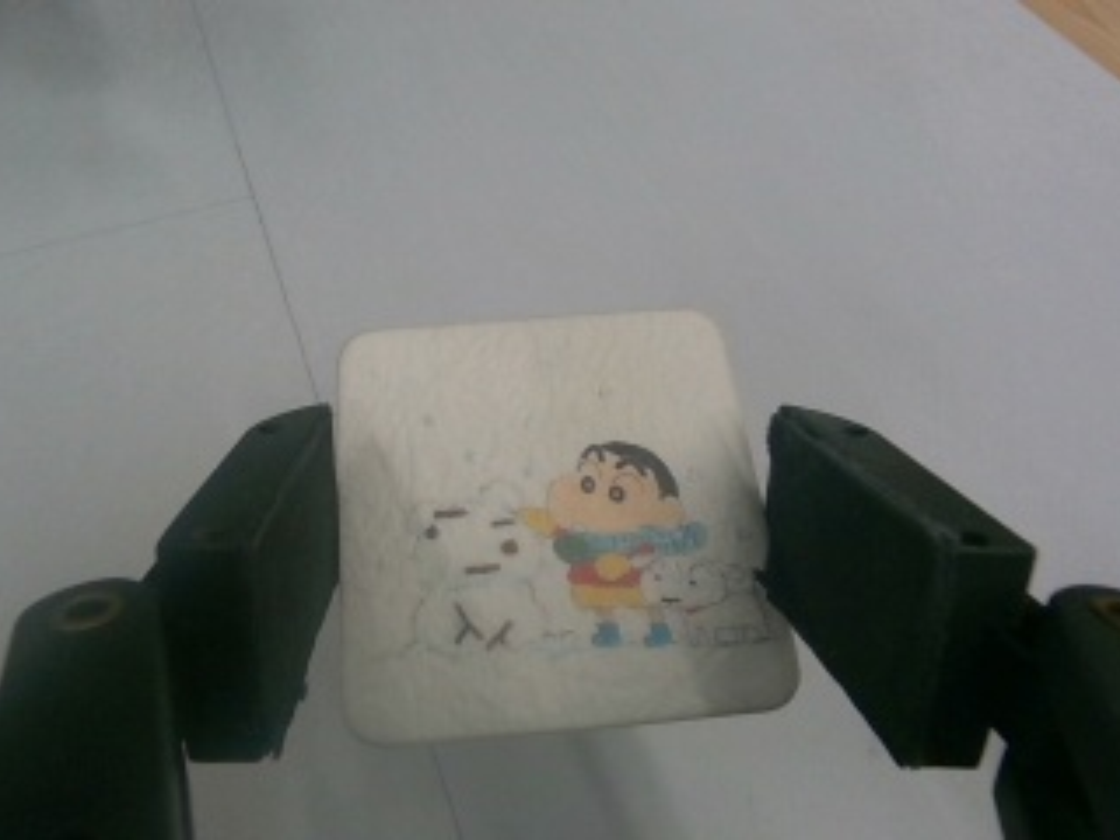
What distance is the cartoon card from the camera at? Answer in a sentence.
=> I'd say 8.2cm.
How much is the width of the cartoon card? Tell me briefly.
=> 4.8cm, roughly.
